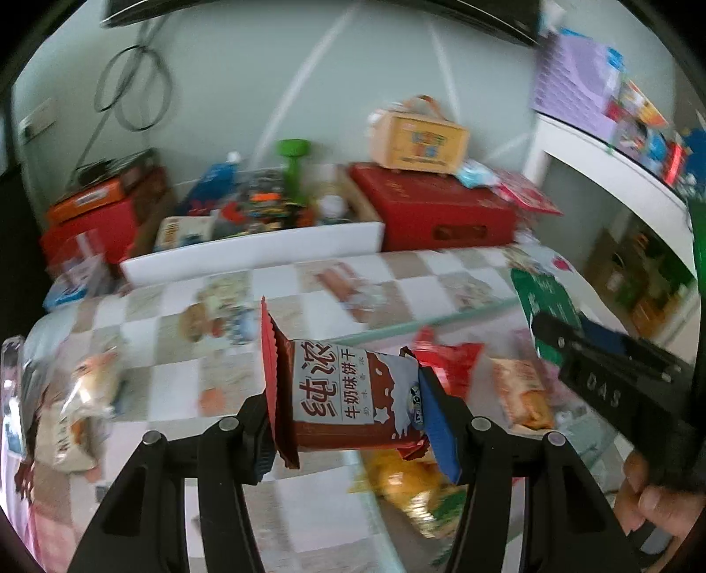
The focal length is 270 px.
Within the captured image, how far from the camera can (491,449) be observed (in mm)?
62

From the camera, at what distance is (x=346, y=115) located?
51.6cm

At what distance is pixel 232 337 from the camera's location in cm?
27.3

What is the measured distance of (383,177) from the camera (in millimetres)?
533

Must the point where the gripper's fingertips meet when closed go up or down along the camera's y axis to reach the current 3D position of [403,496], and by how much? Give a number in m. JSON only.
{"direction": "down", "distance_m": 0.094}

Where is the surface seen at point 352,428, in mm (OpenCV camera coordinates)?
(0, 42, 84)

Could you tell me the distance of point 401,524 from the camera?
160 millimetres

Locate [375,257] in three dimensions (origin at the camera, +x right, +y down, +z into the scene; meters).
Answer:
(0.034, -0.067, 0.388)

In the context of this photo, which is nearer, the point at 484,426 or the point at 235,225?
the point at 484,426

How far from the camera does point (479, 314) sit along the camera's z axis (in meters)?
0.30

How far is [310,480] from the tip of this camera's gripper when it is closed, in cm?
12.7

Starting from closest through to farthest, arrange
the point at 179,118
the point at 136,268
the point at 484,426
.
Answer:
the point at 484,426 → the point at 136,268 → the point at 179,118

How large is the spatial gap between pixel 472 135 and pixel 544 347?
717 millimetres

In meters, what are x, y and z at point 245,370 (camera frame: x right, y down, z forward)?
(-0.106, 0.067, 0.251)

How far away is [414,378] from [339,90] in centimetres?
62.3

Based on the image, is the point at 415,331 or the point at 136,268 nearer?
the point at 415,331

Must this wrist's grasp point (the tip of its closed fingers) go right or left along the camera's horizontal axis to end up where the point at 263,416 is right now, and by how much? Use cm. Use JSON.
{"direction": "left", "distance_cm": 2.9}

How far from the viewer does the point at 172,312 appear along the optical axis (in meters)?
0.28

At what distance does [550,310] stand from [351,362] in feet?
0.49

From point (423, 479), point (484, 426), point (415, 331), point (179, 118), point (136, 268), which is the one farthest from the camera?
point (179, 118)

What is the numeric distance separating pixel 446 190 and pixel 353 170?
0.721 ft

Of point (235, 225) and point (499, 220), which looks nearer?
point (235, 225)

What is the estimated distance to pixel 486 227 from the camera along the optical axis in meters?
0.52

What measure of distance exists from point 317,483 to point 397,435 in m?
0.14

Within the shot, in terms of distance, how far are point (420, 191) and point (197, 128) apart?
0.51 meters

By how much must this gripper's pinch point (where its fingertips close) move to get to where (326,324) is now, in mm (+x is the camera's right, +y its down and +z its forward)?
(-28, -12, 168)

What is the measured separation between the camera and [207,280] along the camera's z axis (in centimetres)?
32.3
